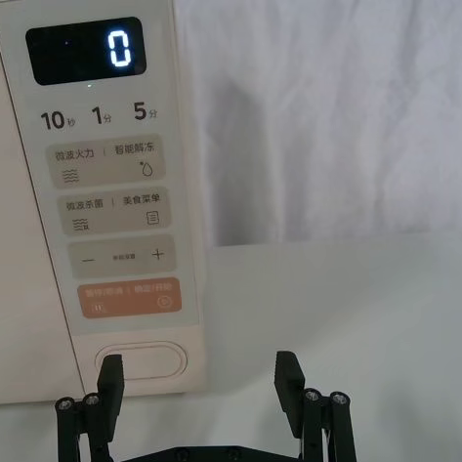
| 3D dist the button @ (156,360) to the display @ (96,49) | 18 cm |
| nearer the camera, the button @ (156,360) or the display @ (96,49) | The display |
